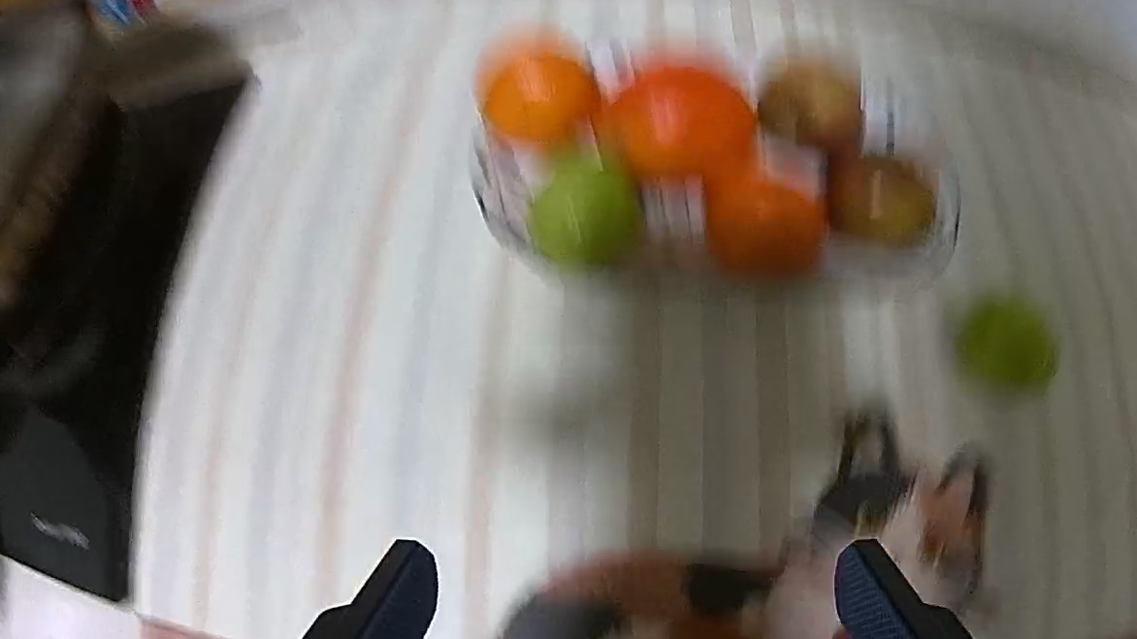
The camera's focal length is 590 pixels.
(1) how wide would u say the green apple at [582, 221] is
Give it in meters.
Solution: Something like 0.05 meters.
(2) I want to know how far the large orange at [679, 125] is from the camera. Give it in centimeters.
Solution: Approximately 26 centimeters.
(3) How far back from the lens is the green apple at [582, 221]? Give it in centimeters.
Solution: The green apple at [582, 221] sits about 26 centimeters away.
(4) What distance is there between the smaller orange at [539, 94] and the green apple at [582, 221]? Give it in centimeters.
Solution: Around 8 centimeters.
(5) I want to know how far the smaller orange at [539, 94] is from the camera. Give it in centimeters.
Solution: I'd estimate 27 centimeters.
